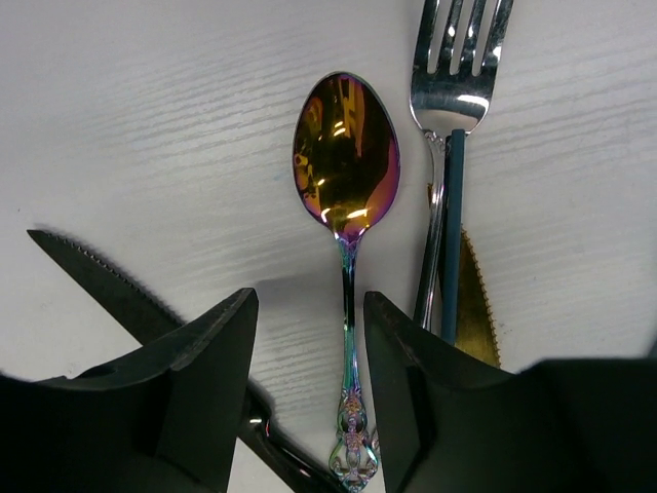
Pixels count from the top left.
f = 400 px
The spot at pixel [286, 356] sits 6.2 inches from the camera.
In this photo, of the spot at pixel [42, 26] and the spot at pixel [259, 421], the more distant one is the spot at pixel [259, 421].
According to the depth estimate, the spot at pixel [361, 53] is 5.0 inches from the camera.
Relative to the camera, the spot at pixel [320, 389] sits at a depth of 6.3 inches.
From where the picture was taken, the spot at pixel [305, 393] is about 6.4 inches away.
